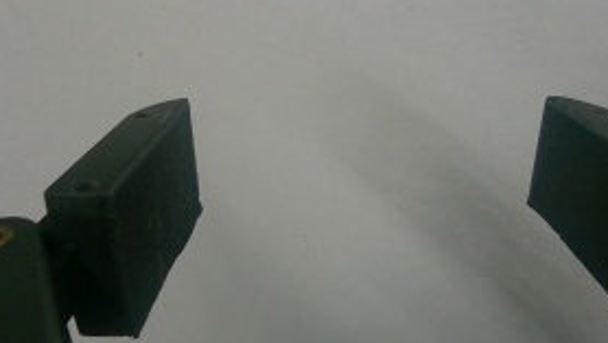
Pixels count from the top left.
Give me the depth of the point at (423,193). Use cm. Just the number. 13.8
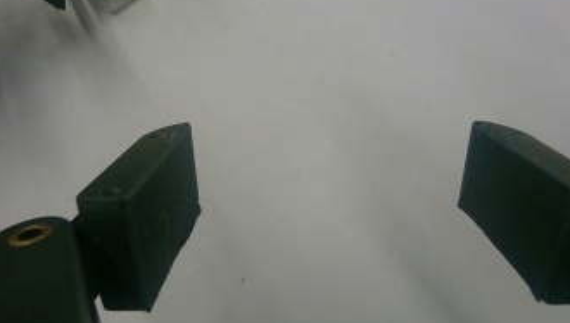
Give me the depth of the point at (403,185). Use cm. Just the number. 16.8
